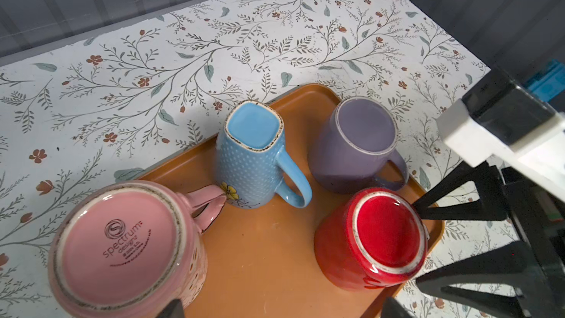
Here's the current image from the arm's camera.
[request] If you stood in front of the camera looking at it, would the glossy red ceramic mug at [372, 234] be on your right?
[reply] no
[request] If the robot turned its wrist camera as little as possible so that the glossy red ceramic mug ended up dead centre, would it turn left or right?
[reply] right
